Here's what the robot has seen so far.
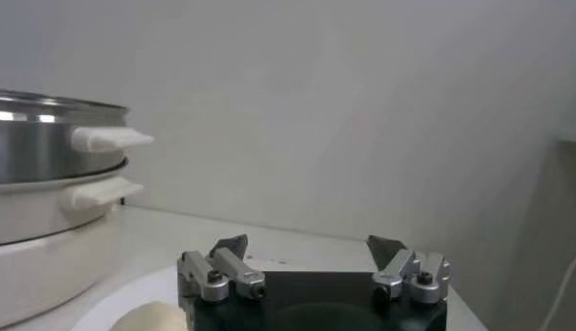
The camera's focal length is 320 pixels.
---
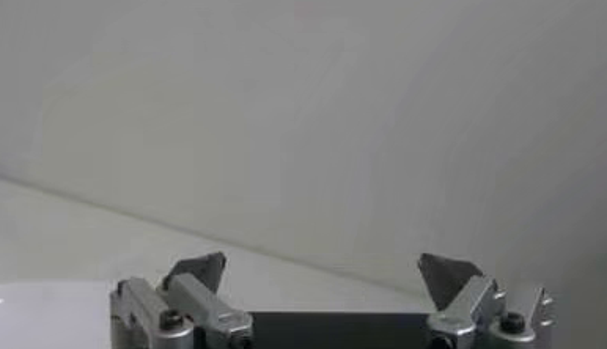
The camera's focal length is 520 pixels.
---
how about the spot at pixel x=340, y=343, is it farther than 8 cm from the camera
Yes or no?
yes

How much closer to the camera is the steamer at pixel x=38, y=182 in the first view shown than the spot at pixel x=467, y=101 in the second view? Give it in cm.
26.8 cm

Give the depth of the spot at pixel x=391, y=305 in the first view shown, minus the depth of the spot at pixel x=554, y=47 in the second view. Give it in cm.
-40.7 cm

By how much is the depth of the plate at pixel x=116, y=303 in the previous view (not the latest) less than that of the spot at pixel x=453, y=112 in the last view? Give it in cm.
23.8 cm

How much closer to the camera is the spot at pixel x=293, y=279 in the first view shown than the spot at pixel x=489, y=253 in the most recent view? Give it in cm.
43.5 cm

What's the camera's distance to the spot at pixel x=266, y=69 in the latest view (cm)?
approximately 58.2 cm

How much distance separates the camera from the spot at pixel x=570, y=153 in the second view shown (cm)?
approximately 56.9 cm

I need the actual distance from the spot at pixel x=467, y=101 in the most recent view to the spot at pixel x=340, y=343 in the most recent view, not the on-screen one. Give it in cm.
approximately 46.2 cm

